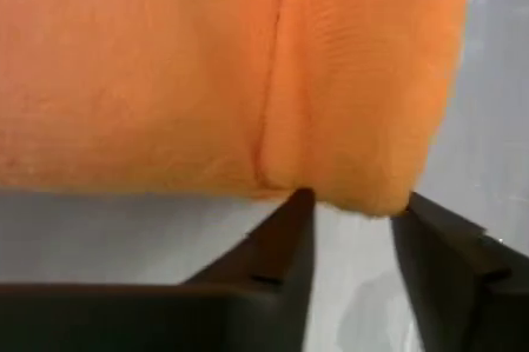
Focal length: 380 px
Seen from the wrist camera, the towel at x=231, y=58 is offset from the fingertips by 3.3 cm left.
Looking down the gripper's axis, the fingertips are behind the towel at x=231, y=58 by 0.8 cm.
